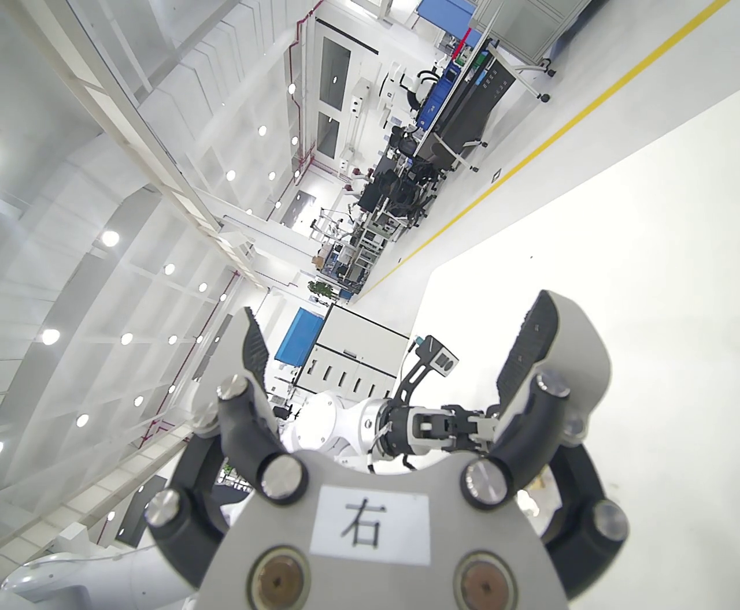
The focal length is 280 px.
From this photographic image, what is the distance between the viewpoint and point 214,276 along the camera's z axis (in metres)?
5.988

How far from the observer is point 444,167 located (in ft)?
13.946

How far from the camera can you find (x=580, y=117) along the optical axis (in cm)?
175.7

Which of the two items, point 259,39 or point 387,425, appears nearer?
point 387,425

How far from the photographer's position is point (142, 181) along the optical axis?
3317 millimetres

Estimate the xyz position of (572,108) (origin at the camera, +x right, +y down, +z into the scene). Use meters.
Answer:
(1.391, -1.281, 1.901)

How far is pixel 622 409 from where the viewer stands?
0.740 ft

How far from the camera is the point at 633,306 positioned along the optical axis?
0.254 meters

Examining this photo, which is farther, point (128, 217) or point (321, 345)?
point (128, 217)

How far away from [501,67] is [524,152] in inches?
31.27

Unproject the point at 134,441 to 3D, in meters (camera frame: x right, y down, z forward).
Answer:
(-4.968, 3.158, 5.103)

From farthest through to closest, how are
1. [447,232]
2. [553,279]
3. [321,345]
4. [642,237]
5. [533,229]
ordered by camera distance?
[447,232]
[321,345]
[533,229]
[553,279]
[642,237]

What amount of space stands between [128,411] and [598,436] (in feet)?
22.801

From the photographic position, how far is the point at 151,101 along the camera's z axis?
2.902m

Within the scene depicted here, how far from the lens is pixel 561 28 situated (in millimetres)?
2279

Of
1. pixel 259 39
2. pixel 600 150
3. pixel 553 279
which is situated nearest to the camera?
pixel 553 279

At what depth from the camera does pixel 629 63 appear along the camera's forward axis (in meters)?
1.482

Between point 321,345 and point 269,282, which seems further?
point 269,282

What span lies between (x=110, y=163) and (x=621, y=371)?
4.430 meters

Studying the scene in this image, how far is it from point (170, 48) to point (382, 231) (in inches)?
169.73

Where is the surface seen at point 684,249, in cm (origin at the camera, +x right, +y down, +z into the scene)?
(27.3, -3.3, 23.0)

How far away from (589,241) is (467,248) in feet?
7.744

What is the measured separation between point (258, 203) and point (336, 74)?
317.7 cm
